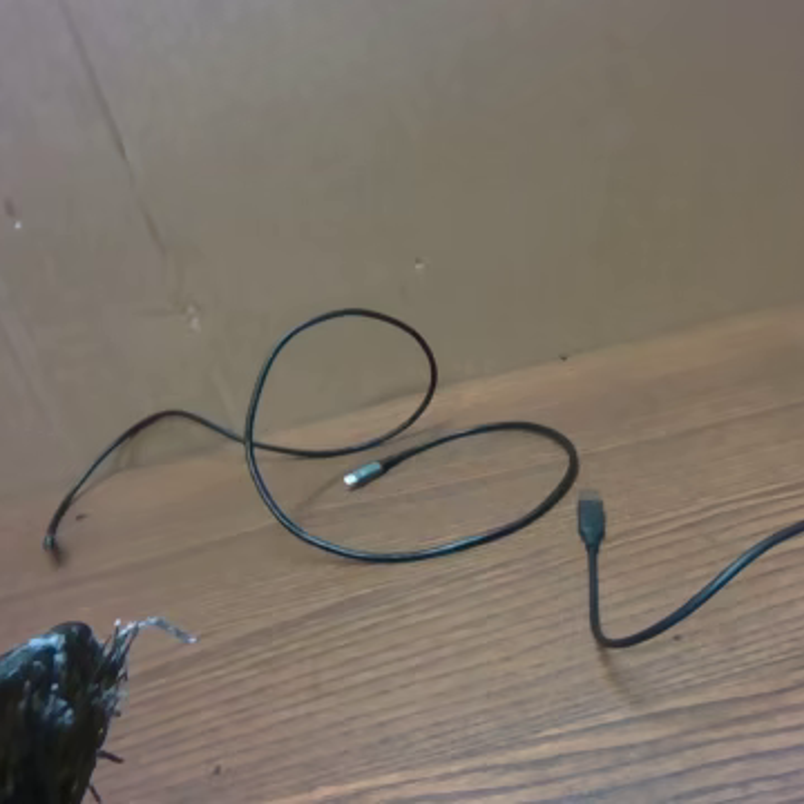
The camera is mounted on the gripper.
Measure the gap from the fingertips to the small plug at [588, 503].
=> 13.5 in
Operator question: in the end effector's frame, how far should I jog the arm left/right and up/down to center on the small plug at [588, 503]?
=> right: 2.4 in, down: 6.5 in
